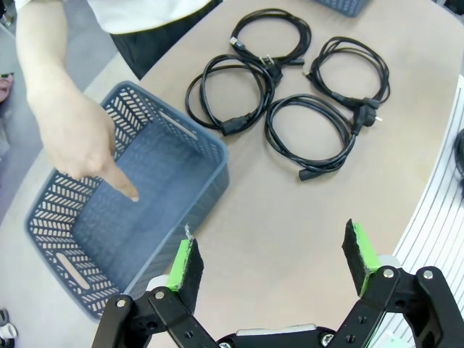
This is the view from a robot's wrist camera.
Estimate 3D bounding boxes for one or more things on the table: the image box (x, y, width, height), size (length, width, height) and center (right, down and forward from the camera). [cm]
- coiled black power cable: [265, 94, 92, 87], [16.3, 14.8, 2.4], [14.0, -7.9, 44.0] cm
- coiled black power cable: [306, 37, 84, 90], [20.8, 16.8, 3.5], [24.3, -20.4, 45.5] cm

